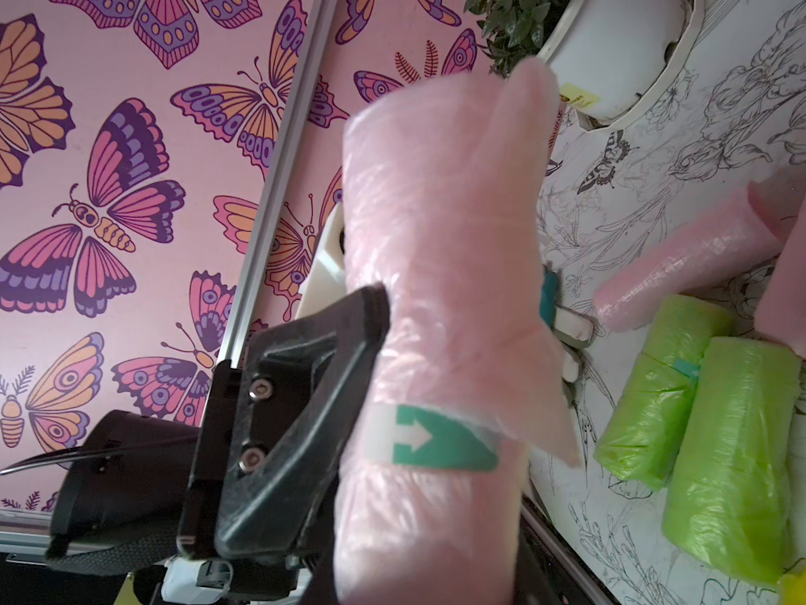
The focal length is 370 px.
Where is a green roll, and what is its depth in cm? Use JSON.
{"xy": [640, 441], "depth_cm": 28.4}
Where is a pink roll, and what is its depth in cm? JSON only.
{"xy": [713, 248], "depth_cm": 27.4}
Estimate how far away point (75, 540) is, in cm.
15.6
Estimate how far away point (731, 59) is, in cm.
34.6
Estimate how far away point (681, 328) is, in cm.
27.7
